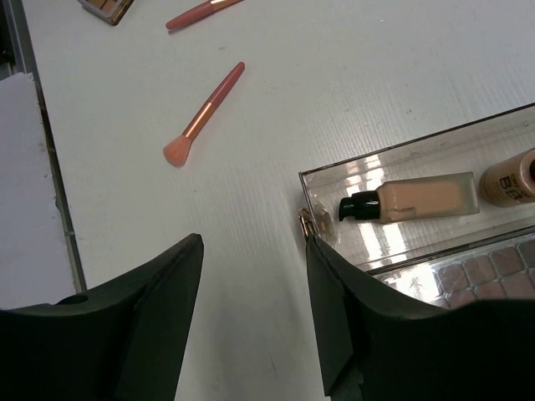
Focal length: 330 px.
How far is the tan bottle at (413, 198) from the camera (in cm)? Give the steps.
Physical span ≈ 10.0 cm
Edges: (339, 206), (475, 192)
Span in the image = √((475 − 339)² + (206 − 192)²) = 137 px
Distance from the camera = focal length × physical span / span in the image = 330 × 10.0 / 137 = 24.1 cm
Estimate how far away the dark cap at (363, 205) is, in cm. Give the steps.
Physical span ≈ 3.0 cm
Edges: (339, 206), (379, 205)
Span in the image = √((379 − 339)² + (206 − 205)²) = 40 px
Distance from the camera = focal length × physical span / span in the image = 330 × 3.0 / 40 = 24.8 cm
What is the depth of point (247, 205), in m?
0.299
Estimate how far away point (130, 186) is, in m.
0.322
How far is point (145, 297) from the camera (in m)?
0.080
